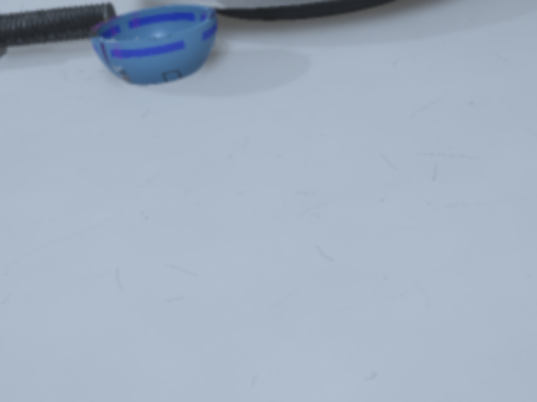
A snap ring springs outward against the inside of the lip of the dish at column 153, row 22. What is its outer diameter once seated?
45 mm
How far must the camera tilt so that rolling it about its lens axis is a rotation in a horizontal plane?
63 degrees
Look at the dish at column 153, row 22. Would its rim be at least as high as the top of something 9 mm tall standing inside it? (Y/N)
Y
